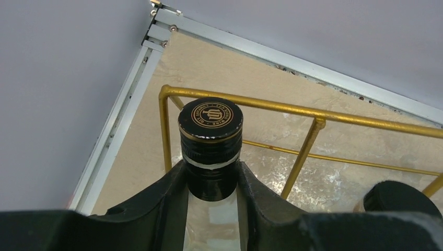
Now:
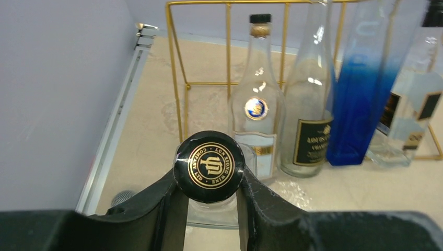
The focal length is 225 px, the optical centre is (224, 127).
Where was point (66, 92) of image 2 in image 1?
[4, 151]
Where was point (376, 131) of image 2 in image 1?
out of view
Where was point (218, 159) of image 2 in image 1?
moved
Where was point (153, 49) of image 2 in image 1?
[166, 54]
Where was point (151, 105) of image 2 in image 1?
[149, 152]
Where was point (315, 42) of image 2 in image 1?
out of view
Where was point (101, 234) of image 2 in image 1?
on the gripper
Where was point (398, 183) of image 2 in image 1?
out of view
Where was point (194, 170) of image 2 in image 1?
moved
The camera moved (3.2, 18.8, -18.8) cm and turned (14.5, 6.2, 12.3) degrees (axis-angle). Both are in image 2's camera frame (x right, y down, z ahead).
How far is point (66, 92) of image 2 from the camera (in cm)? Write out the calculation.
Same point in image 1: (4, 151)
Lens distortion: small
Without the rotation = (4, 151) rotated by (-14.5, -6.2, -12.3) degrees = (-56, 281)
Disparity in y = 281 − 92 = 189 px
Pixels from centre = 281 − 127 = 154 px
Depth = (focal length × move down − pixels from centre × move ahead) / disparity = (225 × 18.8 − 154 × (-18.8)) / 189 = (4230 − (-2895.2)) / 189 = 7125.2 / 189 = 37.7 cm
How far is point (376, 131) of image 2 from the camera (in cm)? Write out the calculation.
Same point in image 1: out of view, so can't triangulate
Depth by eye ≈ 39.0 cm
